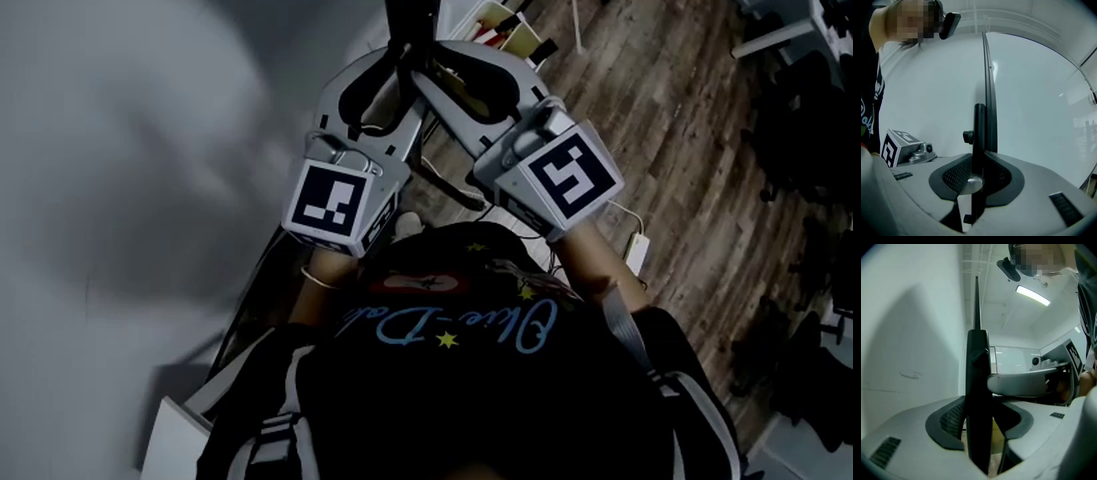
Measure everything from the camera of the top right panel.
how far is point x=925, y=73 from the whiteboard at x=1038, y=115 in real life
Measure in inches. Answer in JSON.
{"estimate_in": 42.8}
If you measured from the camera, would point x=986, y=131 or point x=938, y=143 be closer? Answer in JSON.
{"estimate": "point x=986, y=131"}
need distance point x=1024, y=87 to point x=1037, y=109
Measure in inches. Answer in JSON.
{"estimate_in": 7.6}
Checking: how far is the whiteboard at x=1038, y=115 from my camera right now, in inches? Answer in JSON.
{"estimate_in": 15.3}
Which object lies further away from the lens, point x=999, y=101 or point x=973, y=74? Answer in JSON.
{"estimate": "point x=973, y=74"}
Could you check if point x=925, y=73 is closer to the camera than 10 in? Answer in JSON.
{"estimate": false}
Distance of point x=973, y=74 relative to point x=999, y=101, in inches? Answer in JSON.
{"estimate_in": 12.1}
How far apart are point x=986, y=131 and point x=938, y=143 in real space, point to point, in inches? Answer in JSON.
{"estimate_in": 15.8}
